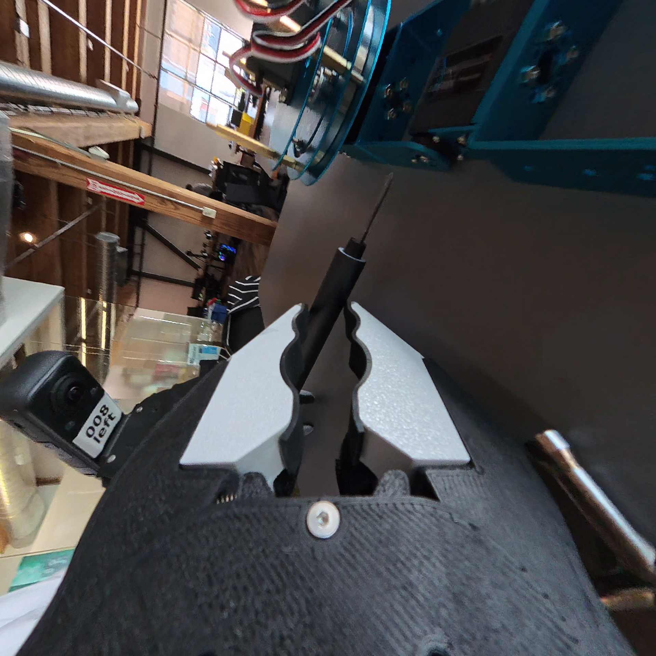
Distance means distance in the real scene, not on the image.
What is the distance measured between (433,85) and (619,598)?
168 millimetres

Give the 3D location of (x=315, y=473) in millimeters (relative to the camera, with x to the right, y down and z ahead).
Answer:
(-9, 100, 189)

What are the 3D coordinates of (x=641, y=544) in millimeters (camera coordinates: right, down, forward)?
(64, 44, 56)

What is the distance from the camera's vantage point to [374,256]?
0.554 ft

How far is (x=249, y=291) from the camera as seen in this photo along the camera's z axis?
120.2 cm

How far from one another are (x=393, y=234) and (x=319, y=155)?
0.08 meters

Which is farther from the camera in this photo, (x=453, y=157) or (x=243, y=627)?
(x=453, y=157)

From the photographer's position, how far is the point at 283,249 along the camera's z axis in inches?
13.84

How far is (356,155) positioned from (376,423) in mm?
188

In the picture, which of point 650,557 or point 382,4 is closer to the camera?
point 650,557

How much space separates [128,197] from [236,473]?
3.60 m

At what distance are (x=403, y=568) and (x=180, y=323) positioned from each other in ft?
13.12

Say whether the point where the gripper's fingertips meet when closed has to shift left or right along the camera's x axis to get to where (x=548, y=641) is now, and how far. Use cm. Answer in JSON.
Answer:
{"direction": "right", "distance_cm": 3.2}

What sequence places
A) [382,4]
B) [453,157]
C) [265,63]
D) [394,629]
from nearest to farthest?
[394,629], [453,157], [382,4], [265,63]

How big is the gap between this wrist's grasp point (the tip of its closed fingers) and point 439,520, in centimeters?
11.6

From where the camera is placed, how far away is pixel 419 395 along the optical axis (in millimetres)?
81

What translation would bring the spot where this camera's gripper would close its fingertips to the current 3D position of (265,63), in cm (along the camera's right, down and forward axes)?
(-3.7, -14.9, 1.6)

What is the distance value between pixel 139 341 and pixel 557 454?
3.65 meters

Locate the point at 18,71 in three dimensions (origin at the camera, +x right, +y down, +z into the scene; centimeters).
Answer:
(-284.4, -235.7, 253.0)

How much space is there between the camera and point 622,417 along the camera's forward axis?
0.07 m

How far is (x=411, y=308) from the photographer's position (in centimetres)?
13.4

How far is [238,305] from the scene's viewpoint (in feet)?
3.81

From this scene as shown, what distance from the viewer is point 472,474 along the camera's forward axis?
2.41 inches

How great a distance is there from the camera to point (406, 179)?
0.508ft

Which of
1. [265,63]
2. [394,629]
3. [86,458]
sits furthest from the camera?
[86,458]

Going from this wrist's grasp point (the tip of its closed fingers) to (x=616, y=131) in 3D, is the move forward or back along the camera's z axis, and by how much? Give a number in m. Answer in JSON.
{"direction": "back", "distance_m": 0.077}

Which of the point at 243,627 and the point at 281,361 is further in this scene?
the point at 281,361
